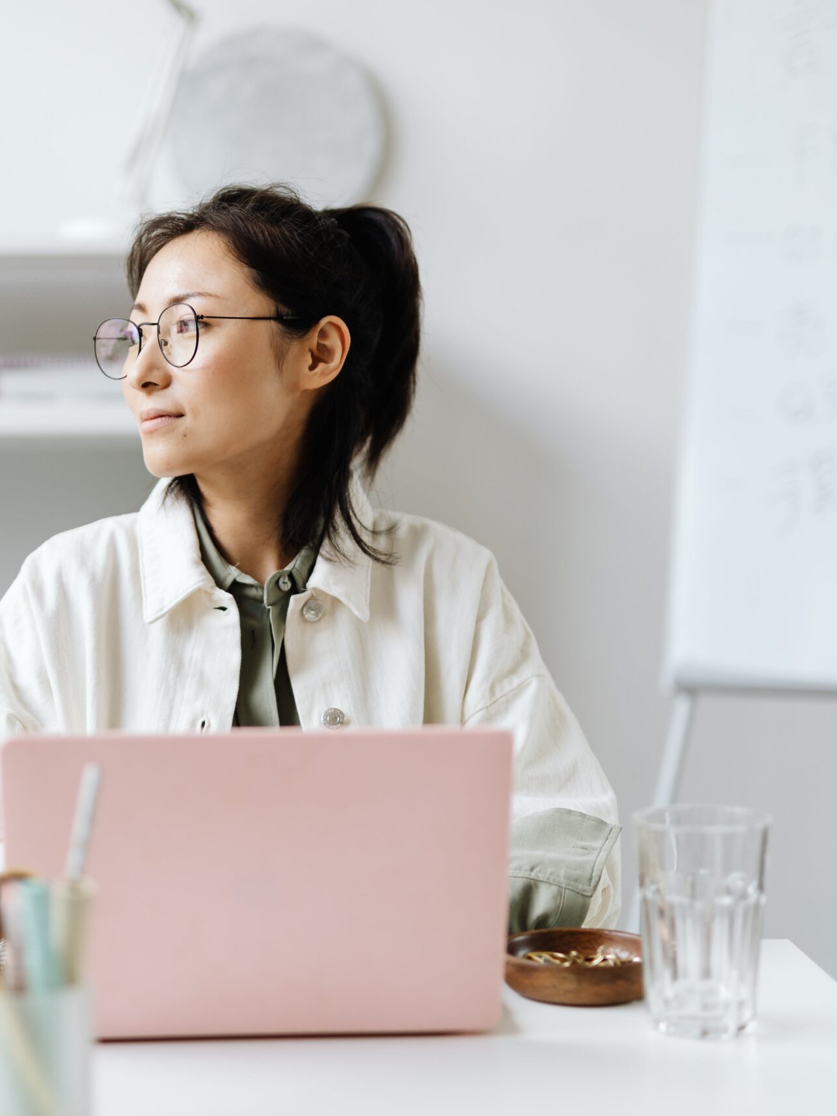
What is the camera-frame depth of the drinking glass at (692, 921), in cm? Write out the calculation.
Opposite edges: (700, 804), (700, 1038)
Actual span across the view ≈ 15.1 cm
Span in the image = 1038 - 804 = 234 px
Focal length ≈ 1420 px
Depth = focal length · actual span / span in the image = 1420 · 15.1 / 234 = 91.6 cm
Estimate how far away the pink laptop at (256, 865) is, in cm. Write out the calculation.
Opposite edges: (3, 862), (509, 862)
Actual span across the view ≈ 30.1 cm
Span in the image = 509 - 3 = 506 px
Depth = focal length · actual span / span in the image = 1420 · 30.1 / 506 = 84.5 cm
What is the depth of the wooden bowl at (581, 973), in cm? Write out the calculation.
Opposite edges: (505, 968), (643, 968)
Actual span across the view ≈ 9.5 cm
Span in the image = 643 - 505 = 138 px
Depth = focal length · actual span / span in the image = 1420 · 9.5 / 138 = 97.8 cm
